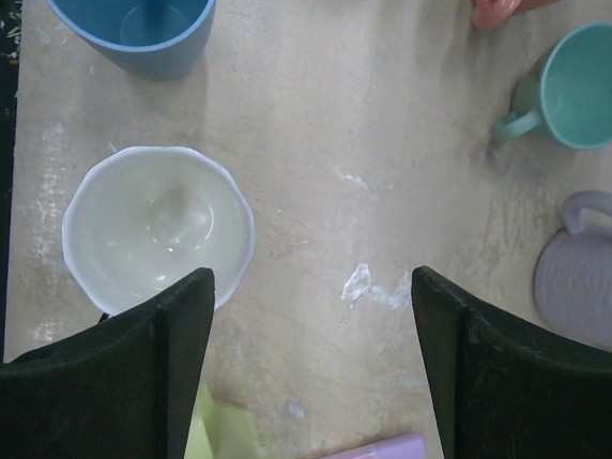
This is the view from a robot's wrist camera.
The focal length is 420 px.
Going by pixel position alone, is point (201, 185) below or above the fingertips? Above.
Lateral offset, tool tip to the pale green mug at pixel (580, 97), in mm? right by 216
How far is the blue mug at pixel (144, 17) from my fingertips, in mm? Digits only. 233
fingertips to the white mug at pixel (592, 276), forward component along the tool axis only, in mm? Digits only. 91
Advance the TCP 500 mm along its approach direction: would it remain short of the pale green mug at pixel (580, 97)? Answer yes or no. No.
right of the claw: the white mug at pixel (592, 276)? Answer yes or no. Yes.
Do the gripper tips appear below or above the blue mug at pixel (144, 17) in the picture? Below.
